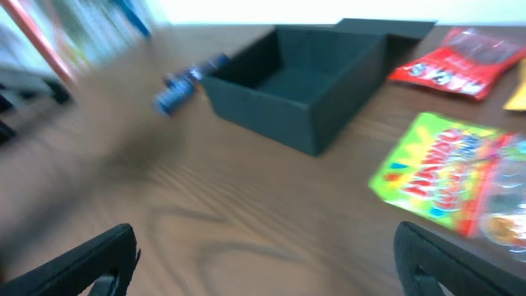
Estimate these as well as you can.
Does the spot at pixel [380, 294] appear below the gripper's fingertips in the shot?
yes
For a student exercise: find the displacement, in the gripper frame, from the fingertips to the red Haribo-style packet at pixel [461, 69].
right: 0.260 m, up: 0.020 m, forward: 0.285 m
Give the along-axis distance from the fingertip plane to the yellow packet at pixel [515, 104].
0.216 m
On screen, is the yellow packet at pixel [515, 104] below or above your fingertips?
above
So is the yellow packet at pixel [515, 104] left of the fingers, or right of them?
right
